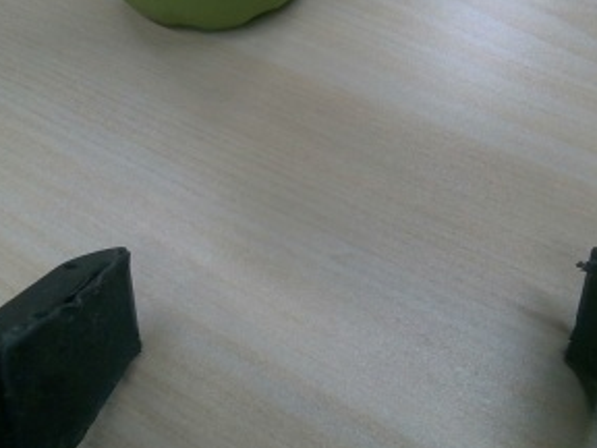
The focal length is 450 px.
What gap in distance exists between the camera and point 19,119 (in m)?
0.129

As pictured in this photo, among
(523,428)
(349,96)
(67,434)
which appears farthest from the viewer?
(349,96)

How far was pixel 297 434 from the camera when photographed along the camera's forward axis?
0.090 metres

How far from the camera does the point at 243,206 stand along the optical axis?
0.115m

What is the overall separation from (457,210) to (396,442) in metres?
0.057

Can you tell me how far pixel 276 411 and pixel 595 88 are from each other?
0.127 m

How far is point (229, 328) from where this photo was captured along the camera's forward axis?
0.329 feet

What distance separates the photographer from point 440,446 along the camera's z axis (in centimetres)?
8.8

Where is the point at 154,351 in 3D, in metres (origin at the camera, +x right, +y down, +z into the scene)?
(-0.031, 0.028, 0.098)

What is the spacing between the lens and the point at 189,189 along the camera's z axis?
0.117 m

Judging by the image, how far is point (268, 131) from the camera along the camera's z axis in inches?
4.93

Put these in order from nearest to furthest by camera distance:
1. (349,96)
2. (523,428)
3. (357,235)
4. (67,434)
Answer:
(67,434), (523,428), (357,235), (349,96)

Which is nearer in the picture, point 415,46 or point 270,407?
point 270,407

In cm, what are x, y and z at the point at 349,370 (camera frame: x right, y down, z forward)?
(1.1, 3.1, 9.6)

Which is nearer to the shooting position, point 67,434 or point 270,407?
point 67,434

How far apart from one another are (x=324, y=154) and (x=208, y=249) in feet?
0.131

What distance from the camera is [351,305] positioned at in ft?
0.335

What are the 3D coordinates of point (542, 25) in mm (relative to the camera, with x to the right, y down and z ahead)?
(78, -64, 143)

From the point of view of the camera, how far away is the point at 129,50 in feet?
0.461

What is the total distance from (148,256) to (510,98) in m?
0.109

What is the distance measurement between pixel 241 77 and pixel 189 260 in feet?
0.194

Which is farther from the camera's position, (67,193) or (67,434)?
(67,193)

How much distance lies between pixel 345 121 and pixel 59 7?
0.342 feet
